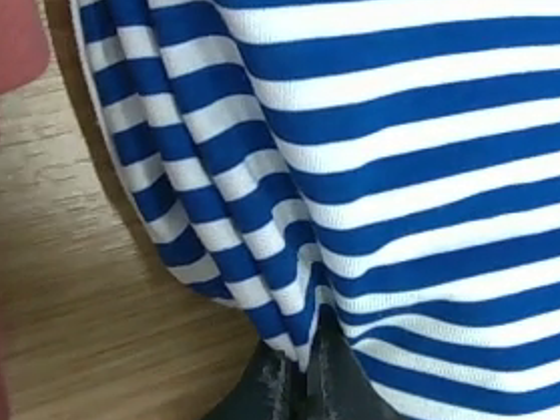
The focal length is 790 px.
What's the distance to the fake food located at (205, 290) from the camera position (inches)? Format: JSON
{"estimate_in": null}
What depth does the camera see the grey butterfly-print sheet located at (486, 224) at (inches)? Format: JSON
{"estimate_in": null}
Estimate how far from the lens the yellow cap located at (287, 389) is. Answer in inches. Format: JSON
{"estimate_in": null}
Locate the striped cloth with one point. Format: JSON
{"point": [482, 65]}
